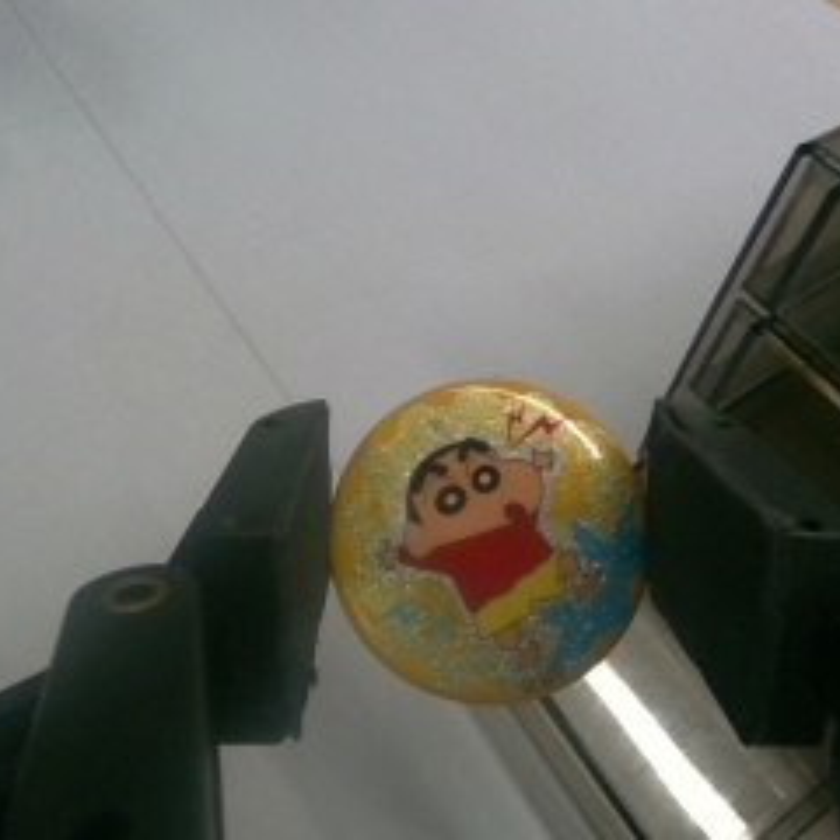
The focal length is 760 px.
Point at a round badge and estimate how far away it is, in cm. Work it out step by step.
Location: (488, 491)
Edges: (488, 383), (488, 701)
Span in pixels = 701 − 383 = 318 px
Real span ≈ 3.6 cm
Depth = focal length × real span / span in pixels = 760 × 3.6 / 318 = 8.6 cm
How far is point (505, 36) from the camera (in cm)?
31.6
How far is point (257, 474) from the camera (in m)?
0.08
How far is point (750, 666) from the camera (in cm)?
7.2
